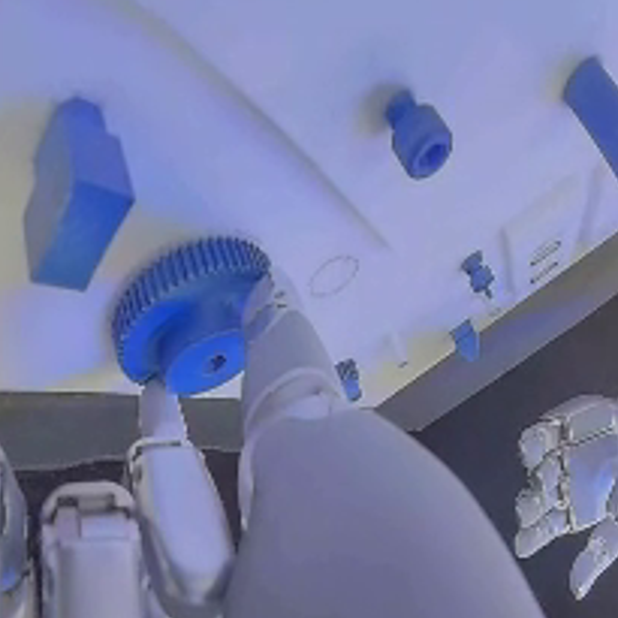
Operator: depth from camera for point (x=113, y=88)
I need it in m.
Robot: approx. 0.076 m
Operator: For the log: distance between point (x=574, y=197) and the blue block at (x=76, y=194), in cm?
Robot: approx. 24.8 cm
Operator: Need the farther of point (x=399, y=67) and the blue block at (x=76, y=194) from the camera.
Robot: point (x=399, y=67)
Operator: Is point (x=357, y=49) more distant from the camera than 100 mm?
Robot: no
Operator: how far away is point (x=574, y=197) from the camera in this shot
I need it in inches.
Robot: approx. 8.4 in
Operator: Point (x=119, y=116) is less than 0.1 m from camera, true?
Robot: yes
